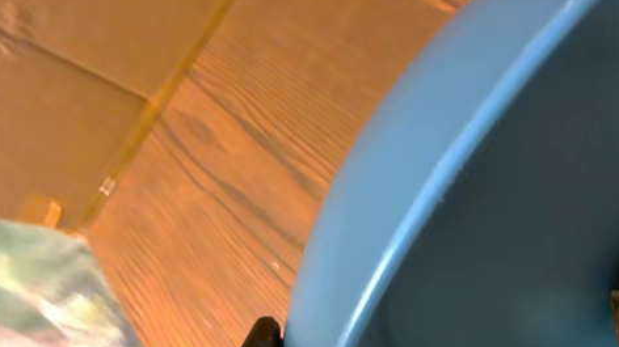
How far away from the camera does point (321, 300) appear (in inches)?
2.72

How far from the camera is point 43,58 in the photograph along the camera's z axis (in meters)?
0.453

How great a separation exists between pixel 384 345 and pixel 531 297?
0.057 metres

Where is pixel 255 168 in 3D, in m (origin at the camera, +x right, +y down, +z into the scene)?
(-0.056, -0.005, 0.431)

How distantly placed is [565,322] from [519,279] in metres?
0.031

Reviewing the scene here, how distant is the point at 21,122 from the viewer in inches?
18.54

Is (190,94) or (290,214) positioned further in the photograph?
(190,94)

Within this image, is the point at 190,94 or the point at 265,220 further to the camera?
the point at 190,94

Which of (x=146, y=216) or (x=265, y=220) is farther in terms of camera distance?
(x=146, y=216)

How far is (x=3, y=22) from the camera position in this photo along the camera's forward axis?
0.416 m

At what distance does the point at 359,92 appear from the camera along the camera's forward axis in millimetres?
390

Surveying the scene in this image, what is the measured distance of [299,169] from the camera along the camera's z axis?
1.320ft

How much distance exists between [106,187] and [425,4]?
0.444 m

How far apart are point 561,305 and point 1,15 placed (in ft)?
1.694

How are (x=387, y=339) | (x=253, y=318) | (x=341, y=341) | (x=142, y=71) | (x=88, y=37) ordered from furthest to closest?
(x=142, y=71), (x=88, y=37), (x=253, y=318), (x=387, y=339), (x=341, y=341)

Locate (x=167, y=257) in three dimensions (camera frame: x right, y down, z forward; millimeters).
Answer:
(-159, 94, 466)

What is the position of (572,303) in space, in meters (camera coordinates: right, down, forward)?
(0.088, 0.044, 0.144)

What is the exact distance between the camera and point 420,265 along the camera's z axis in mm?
109

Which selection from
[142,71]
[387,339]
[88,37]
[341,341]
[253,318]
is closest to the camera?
[341,341]

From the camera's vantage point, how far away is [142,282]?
1.560 feet

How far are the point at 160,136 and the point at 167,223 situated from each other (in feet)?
0.377

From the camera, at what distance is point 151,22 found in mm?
496

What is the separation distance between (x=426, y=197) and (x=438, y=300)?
0.230 ft
